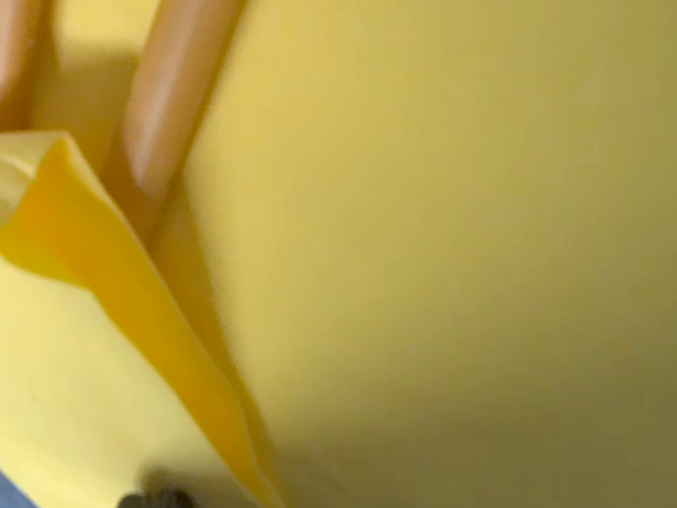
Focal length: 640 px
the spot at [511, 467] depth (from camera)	7 cm
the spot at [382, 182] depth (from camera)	7 cm
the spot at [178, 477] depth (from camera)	9 cm
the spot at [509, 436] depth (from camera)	7 cm
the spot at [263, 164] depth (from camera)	7 cm
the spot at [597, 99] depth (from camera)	6 cm
